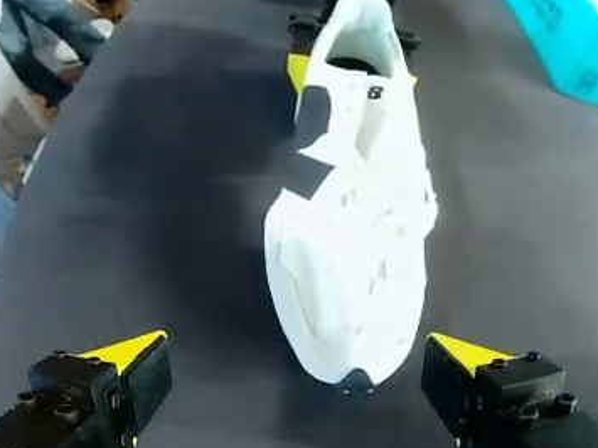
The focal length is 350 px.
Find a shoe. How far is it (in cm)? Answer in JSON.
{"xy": [349, 221], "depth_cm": 20.2}
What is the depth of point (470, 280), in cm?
26.4
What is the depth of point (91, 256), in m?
0.27
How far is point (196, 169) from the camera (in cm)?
31.0
